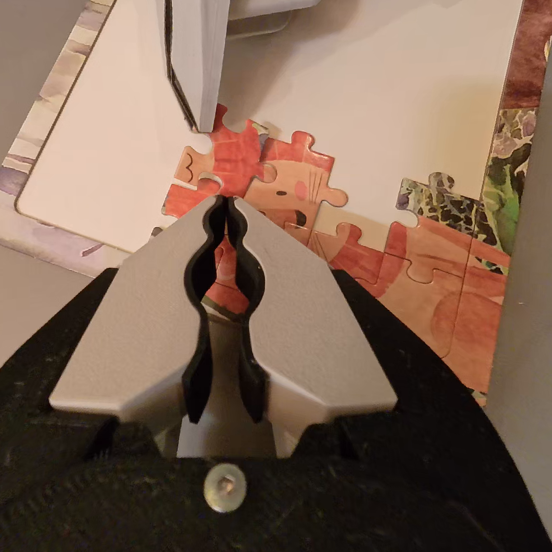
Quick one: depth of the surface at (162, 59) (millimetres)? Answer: 157 mm
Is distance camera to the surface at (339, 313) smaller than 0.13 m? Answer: Yep
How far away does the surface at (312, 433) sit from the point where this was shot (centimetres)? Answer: 6.4 cm
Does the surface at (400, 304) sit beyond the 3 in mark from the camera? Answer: Yep
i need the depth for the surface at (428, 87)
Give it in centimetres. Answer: 16.8 cm
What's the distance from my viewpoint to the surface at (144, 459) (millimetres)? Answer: 55 mm
